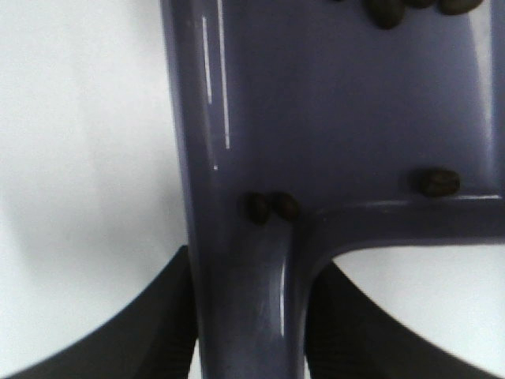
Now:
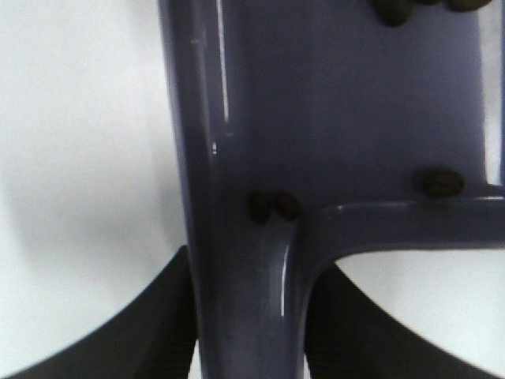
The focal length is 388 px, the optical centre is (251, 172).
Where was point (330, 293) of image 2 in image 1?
on the gripper
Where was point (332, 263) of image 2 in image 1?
on the gripper
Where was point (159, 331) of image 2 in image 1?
on the gripper
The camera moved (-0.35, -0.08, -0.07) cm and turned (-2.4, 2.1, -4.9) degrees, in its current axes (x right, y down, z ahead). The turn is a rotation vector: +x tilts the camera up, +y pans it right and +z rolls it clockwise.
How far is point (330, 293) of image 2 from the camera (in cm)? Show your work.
In image 1: it moves with the camera, so can't triangulate
Depth by eye ≈ 9.0 cm
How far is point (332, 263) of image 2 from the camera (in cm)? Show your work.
In image 1: it moves with the camera, so can't triangulate
Depth by eye ≈ 10.6 cm
